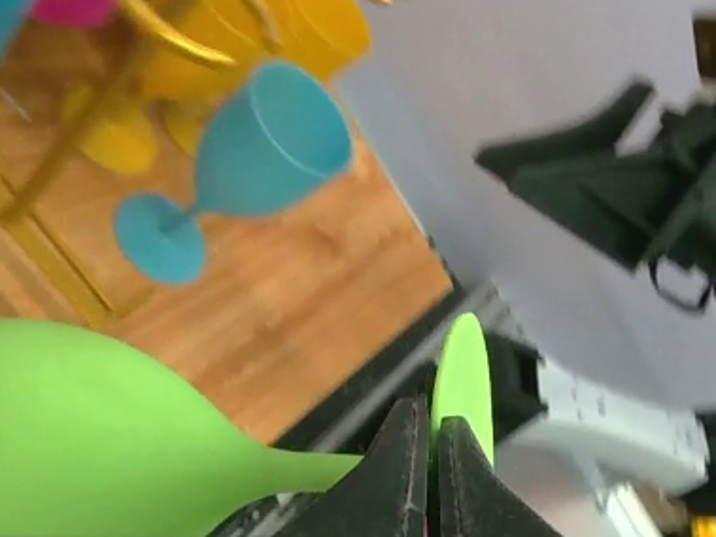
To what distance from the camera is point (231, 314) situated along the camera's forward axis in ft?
1.925

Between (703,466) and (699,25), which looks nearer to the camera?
(699,25)

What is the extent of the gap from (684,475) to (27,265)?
21.57 inches

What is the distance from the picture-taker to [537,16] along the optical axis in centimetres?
78.4

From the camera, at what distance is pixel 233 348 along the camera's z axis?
0.572 m

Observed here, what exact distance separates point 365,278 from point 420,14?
324 millimetres

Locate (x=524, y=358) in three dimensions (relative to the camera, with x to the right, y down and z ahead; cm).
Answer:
(13.4, 7.2, 58.0)

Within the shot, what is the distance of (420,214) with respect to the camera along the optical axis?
0.934 m

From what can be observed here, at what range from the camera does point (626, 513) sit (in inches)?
35.43

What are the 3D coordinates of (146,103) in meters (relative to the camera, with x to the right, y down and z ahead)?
(-0.168, -0.131, 0.622)

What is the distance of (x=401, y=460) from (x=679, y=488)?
0.627 m

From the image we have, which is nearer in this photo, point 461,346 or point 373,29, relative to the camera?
point 461,346

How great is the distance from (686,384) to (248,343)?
538 millimetres

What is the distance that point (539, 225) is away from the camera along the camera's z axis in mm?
861

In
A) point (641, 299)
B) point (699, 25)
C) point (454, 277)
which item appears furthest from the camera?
point (454, 277)

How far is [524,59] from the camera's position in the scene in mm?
806

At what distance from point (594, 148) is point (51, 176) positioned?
0.996ft

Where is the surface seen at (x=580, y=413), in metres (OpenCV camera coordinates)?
(0.181, 0.117, 0.580)

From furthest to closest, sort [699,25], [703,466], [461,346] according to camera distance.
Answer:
1. [703,466]
2. [699,25]
3. [461,346]

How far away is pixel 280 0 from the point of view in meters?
0.524

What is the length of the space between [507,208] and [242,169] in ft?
1.570

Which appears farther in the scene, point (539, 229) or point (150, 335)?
point (539, 229)

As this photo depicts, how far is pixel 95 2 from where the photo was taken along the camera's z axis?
1.147 feet
